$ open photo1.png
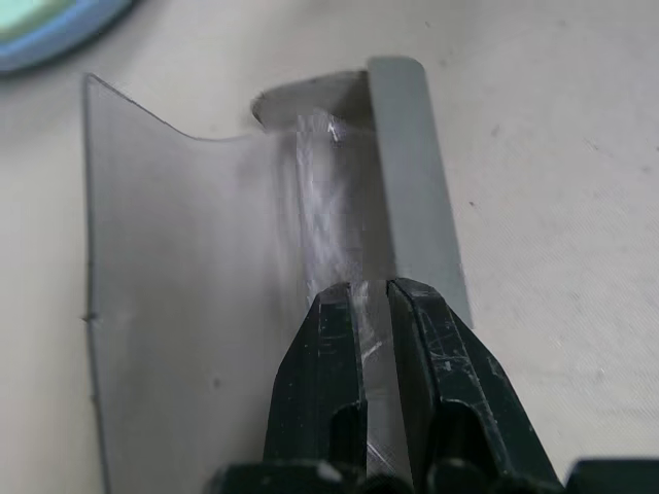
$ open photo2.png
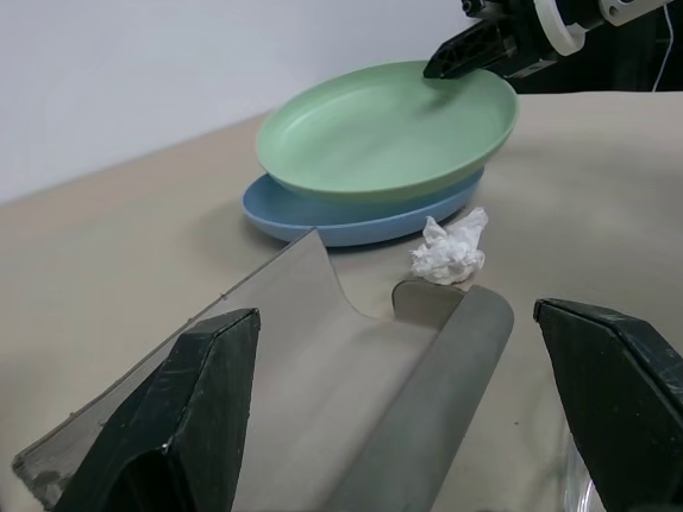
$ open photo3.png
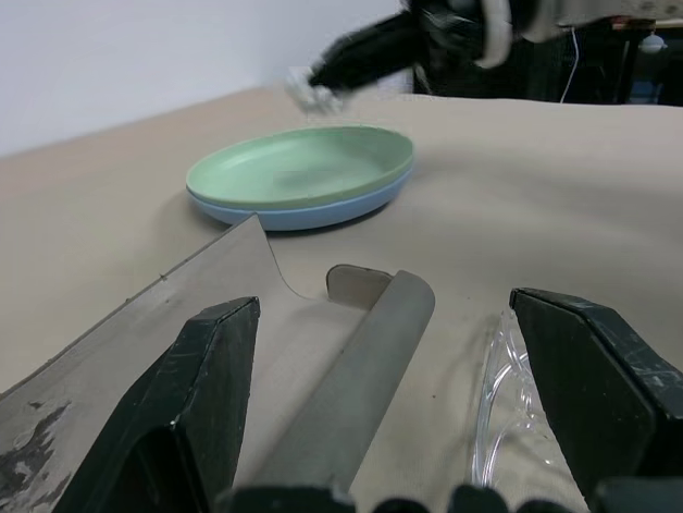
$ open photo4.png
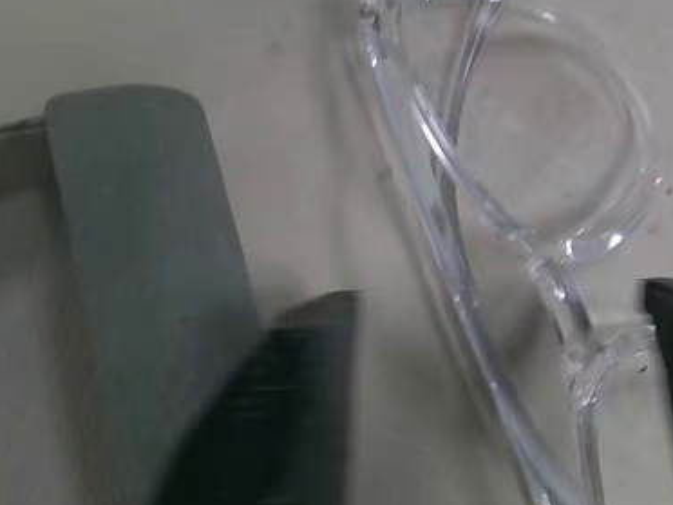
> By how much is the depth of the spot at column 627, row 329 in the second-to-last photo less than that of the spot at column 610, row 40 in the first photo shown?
0.069 metres
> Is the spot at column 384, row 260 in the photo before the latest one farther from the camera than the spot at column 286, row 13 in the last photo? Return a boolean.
True
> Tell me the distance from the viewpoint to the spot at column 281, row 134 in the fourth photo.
~0.134 metres
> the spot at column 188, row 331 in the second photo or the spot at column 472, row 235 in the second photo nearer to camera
The spot at column 188, row 331 in the second photo
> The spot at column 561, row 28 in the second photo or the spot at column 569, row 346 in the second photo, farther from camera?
The spot at column 561, row 28 in the second photo
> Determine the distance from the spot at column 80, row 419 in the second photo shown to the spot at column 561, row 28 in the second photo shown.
~0.309 metres
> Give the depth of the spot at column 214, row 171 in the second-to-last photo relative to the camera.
~0.395 metres
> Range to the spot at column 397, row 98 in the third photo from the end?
~0.390 metres
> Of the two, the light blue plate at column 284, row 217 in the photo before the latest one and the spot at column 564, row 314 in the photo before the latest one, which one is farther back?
The light blue plate at column 284, row 217 in the photo before the latest one
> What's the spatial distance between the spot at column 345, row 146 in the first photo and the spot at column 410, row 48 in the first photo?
~0.048 metres
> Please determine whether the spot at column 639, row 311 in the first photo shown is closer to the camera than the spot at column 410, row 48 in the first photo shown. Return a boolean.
True
